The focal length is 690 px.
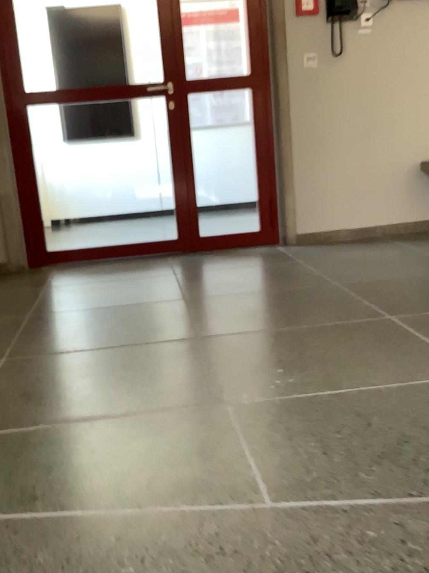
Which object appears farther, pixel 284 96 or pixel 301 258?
pixel 284 96

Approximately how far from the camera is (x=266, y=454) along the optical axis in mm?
1591

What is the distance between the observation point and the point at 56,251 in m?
4.46

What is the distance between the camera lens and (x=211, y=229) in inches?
189

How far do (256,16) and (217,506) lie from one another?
3.67 m

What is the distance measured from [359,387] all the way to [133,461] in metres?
0.69

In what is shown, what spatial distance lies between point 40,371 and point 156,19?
2817mm

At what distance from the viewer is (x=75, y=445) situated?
1.72 m

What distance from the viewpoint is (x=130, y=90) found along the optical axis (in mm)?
4396

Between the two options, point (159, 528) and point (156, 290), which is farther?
point (156, 290)

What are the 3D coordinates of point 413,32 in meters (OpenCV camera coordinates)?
(1.27, -1.62, 4.44)

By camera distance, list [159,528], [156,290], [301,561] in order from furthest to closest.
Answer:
1. [156,290]
2. [159,528]
3. [301,561]

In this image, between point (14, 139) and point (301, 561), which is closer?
point (301, 561)

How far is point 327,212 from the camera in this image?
4.59 m

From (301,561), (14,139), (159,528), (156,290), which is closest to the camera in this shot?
(301,561)

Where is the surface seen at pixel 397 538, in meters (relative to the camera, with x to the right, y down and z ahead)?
(0.32, 0.44, 1.23)

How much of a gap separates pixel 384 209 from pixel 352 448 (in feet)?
10.8

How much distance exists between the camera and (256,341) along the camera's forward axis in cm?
243

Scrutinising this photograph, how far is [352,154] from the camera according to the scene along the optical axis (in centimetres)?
455

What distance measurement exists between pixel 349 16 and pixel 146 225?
186 centimetres

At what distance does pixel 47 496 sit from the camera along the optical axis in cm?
147

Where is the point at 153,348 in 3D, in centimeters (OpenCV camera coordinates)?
(-22, 22, 246)

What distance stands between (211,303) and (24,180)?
6.26 feet
